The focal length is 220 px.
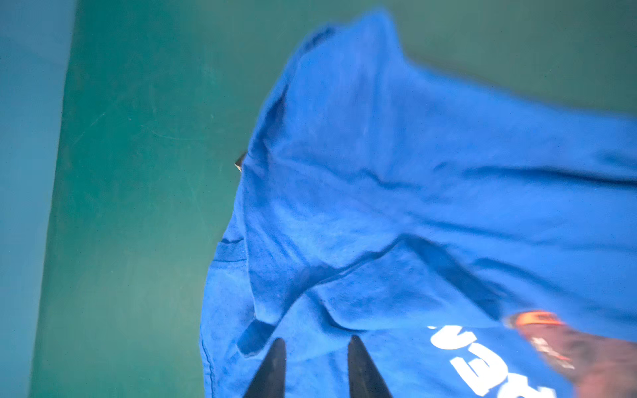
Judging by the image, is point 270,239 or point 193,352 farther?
point 193,352

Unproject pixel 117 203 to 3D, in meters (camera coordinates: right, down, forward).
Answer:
(-0.205, 0.001, 0.230)

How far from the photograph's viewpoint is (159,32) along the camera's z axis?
0.693ft

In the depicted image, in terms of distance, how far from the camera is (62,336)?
0.844 ft

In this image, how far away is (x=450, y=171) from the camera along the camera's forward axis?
0.155 metres

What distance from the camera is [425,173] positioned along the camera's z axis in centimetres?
15.8

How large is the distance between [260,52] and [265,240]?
0.487 ft

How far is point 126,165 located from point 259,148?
155 mm

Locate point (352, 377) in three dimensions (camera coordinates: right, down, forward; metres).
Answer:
(0.013, 0.058, 0.080)

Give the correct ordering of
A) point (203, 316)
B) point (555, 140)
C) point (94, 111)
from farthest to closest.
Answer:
point (94, 111), point (203, 316), point (555, 140)

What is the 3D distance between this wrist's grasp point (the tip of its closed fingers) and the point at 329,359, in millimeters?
110

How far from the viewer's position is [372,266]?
0.165 meters

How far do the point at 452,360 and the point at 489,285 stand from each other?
0.190 feet

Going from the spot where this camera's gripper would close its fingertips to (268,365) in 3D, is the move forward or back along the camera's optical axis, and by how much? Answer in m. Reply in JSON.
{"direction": "back", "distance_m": 0.021}

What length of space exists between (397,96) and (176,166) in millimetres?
200

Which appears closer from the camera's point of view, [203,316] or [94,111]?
[203,316]

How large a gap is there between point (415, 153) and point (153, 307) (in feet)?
0.909

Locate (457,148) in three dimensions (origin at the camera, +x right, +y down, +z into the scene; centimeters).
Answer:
(9.8, -3.6, 15.5)

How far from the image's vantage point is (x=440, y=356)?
16.2 centimetres

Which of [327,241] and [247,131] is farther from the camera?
[247,131]

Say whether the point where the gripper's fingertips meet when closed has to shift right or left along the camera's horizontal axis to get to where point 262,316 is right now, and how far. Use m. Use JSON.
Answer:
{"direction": "left", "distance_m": 0.042}

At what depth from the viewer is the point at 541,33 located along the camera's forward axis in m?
0.145

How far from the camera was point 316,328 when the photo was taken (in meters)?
0.164

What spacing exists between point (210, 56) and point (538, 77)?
251 millimetres

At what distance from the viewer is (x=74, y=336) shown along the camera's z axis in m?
0.253

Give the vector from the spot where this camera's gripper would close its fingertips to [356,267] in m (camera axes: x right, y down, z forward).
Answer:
(0.031, -0.005, 0.074)

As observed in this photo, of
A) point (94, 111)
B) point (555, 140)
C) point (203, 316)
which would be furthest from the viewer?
point (94, 111)
